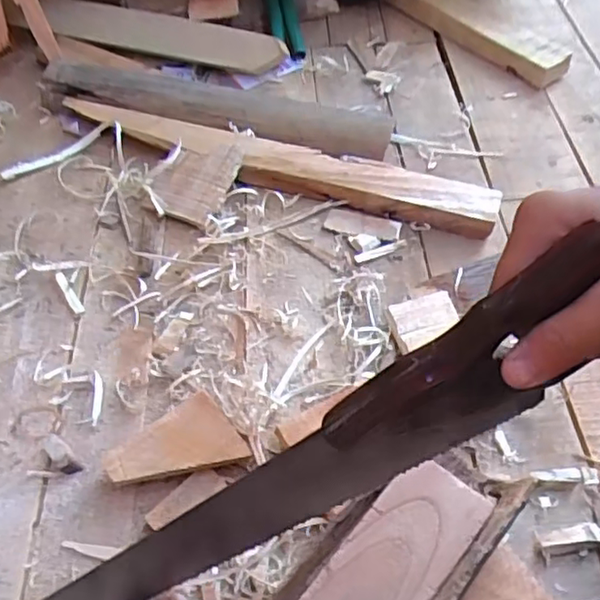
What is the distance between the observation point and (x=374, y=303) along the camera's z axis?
58.0cm

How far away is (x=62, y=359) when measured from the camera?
1.804 feet

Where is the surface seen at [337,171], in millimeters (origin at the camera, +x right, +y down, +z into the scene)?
(40, -138, 663)

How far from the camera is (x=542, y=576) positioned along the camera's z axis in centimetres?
43.9

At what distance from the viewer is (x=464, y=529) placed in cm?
37.7

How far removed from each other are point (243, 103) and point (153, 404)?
1.307 ft

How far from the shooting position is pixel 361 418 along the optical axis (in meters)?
0.265

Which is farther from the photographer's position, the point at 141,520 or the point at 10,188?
the point at 10,188

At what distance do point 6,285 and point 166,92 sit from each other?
12.09 inches

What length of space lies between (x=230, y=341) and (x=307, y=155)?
0.241 m

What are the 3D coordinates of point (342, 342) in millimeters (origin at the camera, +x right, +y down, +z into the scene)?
(38, 38, 554)

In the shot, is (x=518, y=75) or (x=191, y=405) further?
(x=518, y=75)

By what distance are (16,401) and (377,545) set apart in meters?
0.329

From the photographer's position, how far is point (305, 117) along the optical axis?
0.722m

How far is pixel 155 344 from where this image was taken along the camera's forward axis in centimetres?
56.0

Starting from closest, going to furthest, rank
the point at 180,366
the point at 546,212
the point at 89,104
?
1. the point at 546,212
2. the point at 180,366
3. the point at 89,104

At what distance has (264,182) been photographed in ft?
2.236

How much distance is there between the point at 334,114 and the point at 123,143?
25.1 cm

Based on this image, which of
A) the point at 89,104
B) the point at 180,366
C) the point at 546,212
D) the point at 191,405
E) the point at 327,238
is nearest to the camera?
the point at 546,212

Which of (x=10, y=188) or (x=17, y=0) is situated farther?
(x=17, y=0)

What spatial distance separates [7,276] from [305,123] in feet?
1.189

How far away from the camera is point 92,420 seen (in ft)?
1.693

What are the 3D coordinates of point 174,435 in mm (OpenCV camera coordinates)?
(-96, 104, 475)
